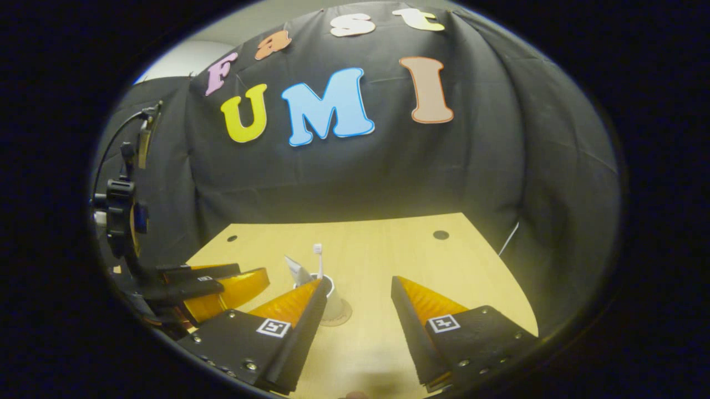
<question>What's the range from the camera to the round coaster at column 343, row 318 (inches)?</question>
<answer>Estimated at 11.8 inches.</answer>
<question>Distance of the point at column 501, row 250 from the lens (inches)?</question>
<answer>22.9 inches.</answer>
<question>Which would the camera see as farther away: the point at column 331, row 274 or the point at column 265, row 154?</question>
<answer>The point at column 265, row 154 is the more distant one.</answer>
<question>Estimate the camera's range to the point at column 476, row 125. [inches]</question>
<answer>Estimated at 17.8 inches.</answer>
<question>Give me the range from the camera to the point at column 281, row 274. [inches]</question>
<answer>Looks like 17.8 inches.</answer>
